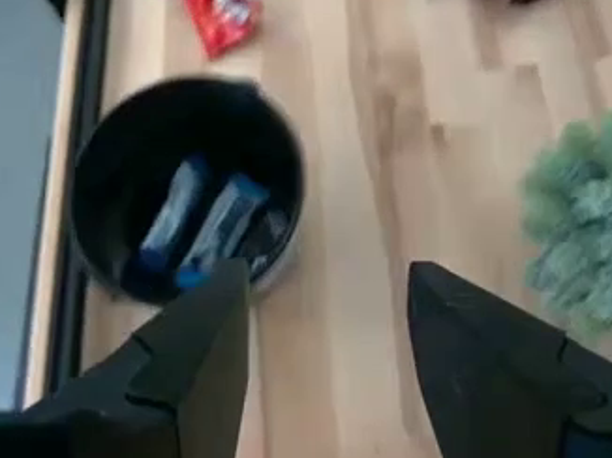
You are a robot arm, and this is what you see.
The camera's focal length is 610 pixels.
the round black bucket @ column 209, row 119 approach depth from fingertips: 31 cm
left/right shift for the round black bucket @ column 209, row 119: 6 cm left
